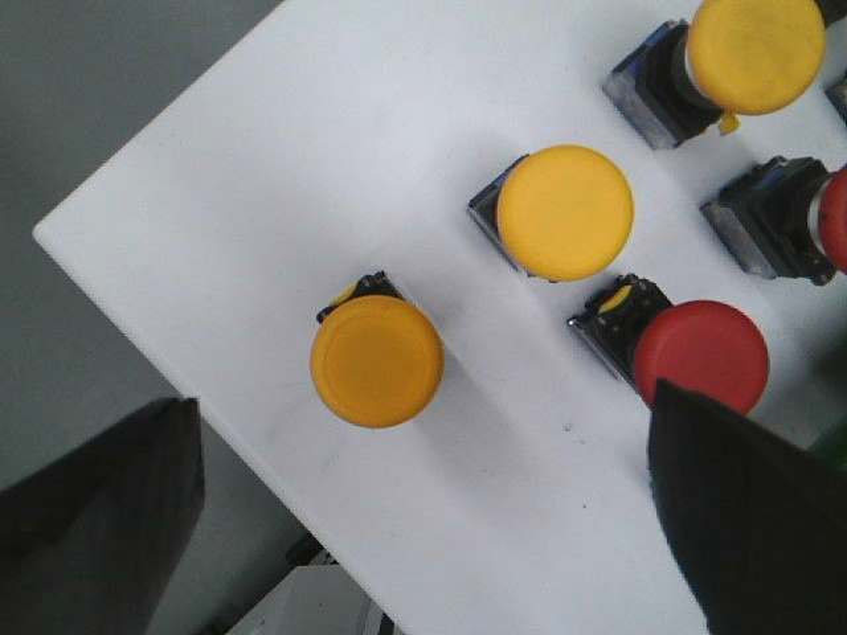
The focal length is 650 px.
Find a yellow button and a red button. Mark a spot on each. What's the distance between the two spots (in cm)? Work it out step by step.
Yellow button: at (377, 351), depth: about 18.3 cm
Red button: at (702, 344), depth: about 18.6 cm
Gap across the image: about 9.2 cm
Depth gap = 18.6 - 18.3 = 0.3 cm
Distance = sqrt(gap across the image^2 + depth gap^2) = sqrt(9.2^2 + 0.3^2) = 9.2 cm
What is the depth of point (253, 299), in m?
0.26
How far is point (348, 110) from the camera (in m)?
0.25
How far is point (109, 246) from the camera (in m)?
0.25
